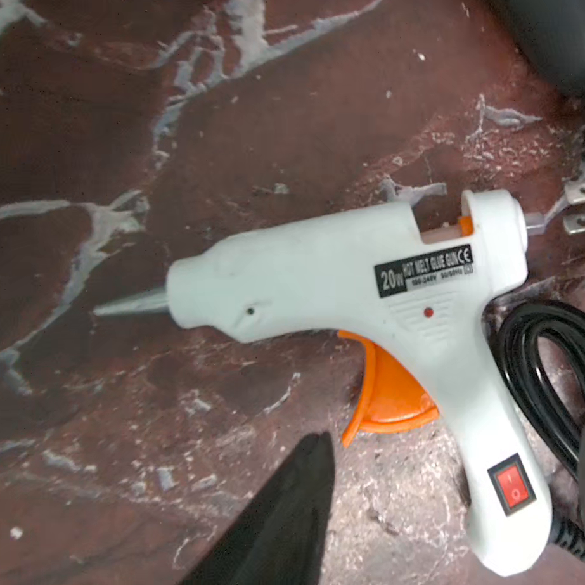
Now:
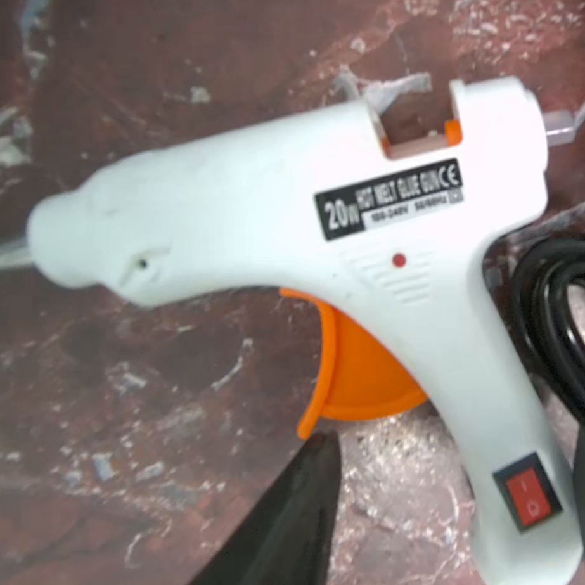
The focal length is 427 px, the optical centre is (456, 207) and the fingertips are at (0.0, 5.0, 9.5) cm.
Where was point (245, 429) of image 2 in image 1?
[287, 446]
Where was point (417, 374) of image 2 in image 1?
[435, 396]
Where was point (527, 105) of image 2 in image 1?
[515, 210]
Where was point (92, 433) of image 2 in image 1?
[161, 448]
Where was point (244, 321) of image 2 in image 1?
[295, 358]
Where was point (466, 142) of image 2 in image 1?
[476, 234]
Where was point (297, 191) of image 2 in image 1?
[363, 263]
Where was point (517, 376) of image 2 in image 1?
[506, 398]
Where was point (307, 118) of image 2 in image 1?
[369, 212]
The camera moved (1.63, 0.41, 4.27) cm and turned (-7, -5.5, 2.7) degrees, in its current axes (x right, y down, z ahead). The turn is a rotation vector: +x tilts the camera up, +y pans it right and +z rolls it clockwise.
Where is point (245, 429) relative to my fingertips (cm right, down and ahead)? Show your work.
Same point in image 1: (287, 446)
Lens distortion: small
Corrected for the turn = (287, 446) rotated by (7, 5.5, -2.7) degrees = (350, 382)
Parallax in x = 350 − 245 = 105 px
Pixels from centre = 350 − 456 = -106 px
Depth = (focal length × move right − pixels from centre × move ahead) / parallax = (427 × 1.63 − (-106) × 4.27) / 105 = (696.01 − (-452.62)) / 105 = 1148.63 / 105 = 10.9 cm
Right of the camera ≈ -5.5 cm
Down from the camera ≈ 5.4 cm
Offset = (right, down, depth) − fingertips = (-5.5, 5.4, 10.9) − (0.0, 5.0, 9.5) = (-5.5, 0.4, 1.4) cm
Would closing now pinch that exact spot? no
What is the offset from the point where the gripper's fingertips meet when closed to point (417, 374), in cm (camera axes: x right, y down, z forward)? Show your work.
Same point in image 1: (435, 396)
Lens distortion: small
Corrected for the turn = (435, 396) rotated by (7, 5.5, -2.7) degrees = (483, 336)
Parallax in x = 483 − 417 = 66 px
Pixels from centre = 483 − 456 = 27 px
Depth = (focal length × move right − pixels from centre × move ahead) / parallax = (427 × 1.63 − 27 × 4.27) / 66 = (696.01 − 115.29) / 66 = 580.72 / 66 = 8.8 cm
Right of the camera ≈ -0.8 cm
Down from the camera ≈ 3.2 cm
Offset = (right, down, depth) − fingertips = (-0.8, 3.2, 8.8) − (0.0, 5.0, 9.5) = (-0.8, -1.8, -0.7) cm
Would closing now pinch that exact spot? no
